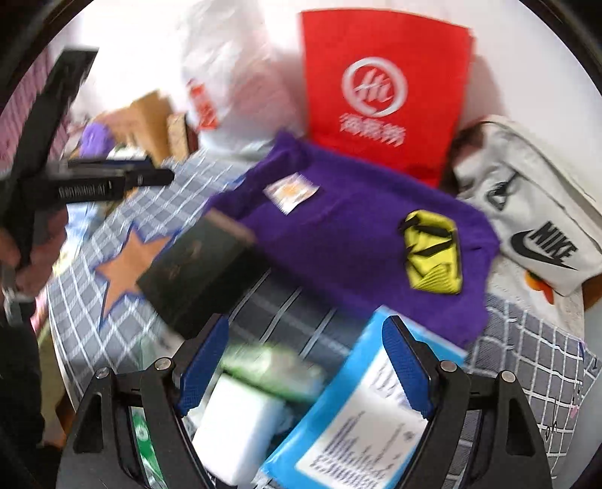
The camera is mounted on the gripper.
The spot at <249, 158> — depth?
403 millimetres.

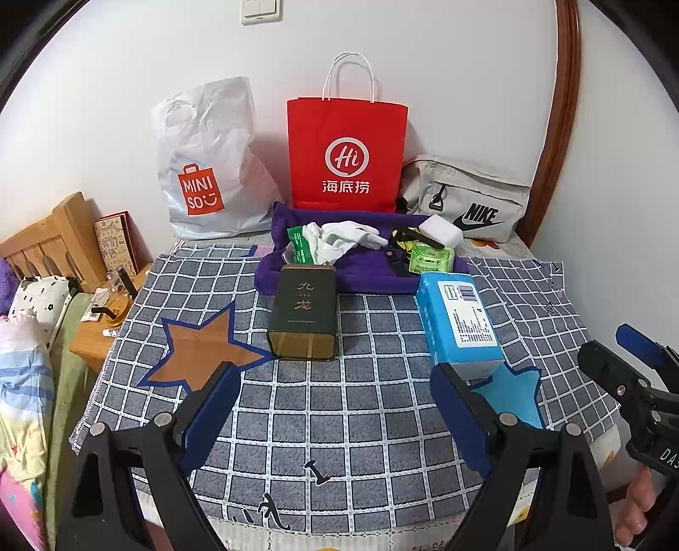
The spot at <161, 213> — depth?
620 millimetres.

